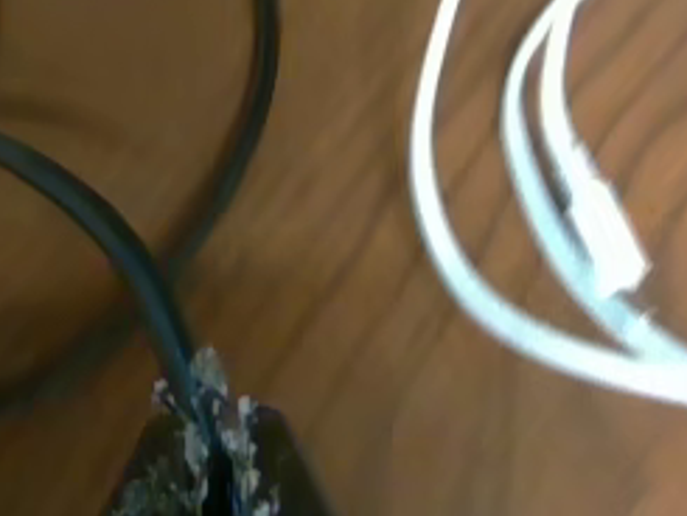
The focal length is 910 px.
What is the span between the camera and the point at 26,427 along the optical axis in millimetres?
149

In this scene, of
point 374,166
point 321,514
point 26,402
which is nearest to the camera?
point 321,514

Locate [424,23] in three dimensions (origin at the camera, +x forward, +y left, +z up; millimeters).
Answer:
(186, -16, 48)

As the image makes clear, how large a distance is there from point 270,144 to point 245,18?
0.031 meters

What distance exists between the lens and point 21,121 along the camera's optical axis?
0.562 ft

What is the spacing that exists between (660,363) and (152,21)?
11.4cm

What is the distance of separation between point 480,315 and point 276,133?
50mm

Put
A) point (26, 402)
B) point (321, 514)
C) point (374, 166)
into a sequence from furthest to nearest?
point (374, 166), point (26, 402), point (321, 514)

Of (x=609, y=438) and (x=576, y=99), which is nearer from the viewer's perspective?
(x=609, y=438)

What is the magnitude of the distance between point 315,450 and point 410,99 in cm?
7.0

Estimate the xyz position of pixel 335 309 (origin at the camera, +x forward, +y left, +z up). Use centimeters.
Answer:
(16.1, 0.2, -0.9)

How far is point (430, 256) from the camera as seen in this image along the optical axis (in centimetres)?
16.6

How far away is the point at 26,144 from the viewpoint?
0.556ft

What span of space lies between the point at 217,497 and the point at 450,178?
0.106m

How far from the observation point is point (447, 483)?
15.1cm

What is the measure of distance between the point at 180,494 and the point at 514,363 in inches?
3.66

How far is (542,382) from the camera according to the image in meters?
0.159

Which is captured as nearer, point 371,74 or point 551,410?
point 551,410

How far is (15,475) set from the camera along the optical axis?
0.478ft

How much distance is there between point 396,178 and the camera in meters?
0.172

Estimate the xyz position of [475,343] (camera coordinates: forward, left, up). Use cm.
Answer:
(16.1, -2.1, -1.4)

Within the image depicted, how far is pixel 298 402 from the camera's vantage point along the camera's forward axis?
0.154 meters

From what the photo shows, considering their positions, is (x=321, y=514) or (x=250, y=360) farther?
(x=250, y=360)
